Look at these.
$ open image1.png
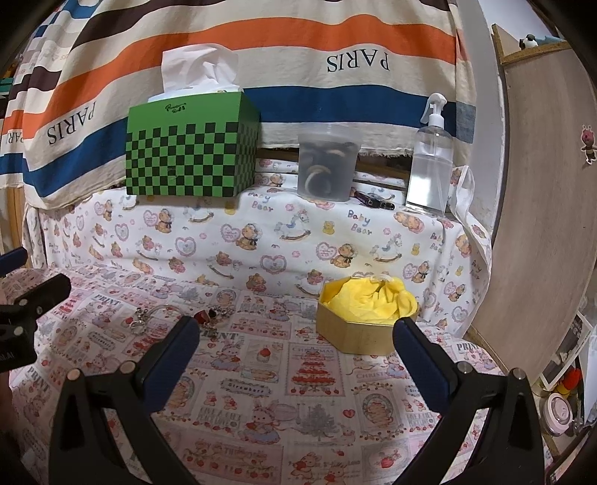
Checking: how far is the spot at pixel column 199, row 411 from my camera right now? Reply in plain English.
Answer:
It's roughly 138 mm from the lens.
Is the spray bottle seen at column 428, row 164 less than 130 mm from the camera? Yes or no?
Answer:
No.
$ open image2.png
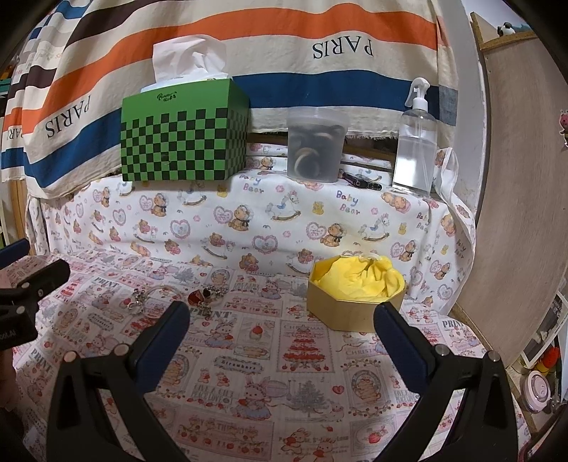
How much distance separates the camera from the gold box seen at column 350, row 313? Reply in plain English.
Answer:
Depth: 209 mm.
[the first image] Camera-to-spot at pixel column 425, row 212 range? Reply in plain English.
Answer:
Looks like 316 mm.
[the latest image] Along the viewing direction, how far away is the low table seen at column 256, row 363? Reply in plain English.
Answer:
Roughly 178 mm from the viewpoint.
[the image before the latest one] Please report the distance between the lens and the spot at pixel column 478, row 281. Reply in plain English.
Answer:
Close to 305 mm.
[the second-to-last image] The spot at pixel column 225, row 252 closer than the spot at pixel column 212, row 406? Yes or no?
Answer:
No.
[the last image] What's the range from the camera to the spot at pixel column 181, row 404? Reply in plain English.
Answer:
122 mm, roughly.
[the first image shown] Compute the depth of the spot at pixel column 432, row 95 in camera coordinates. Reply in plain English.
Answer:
Somewhere near 257 mm.
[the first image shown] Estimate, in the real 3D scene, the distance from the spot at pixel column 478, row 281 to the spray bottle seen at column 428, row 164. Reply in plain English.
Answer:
It's about 219 mm.
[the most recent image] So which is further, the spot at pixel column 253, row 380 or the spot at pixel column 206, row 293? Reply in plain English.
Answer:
The spot at pixel column 206, row 293, by depth.
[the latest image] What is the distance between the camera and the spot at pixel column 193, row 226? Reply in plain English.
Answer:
Approximately 302 mm.
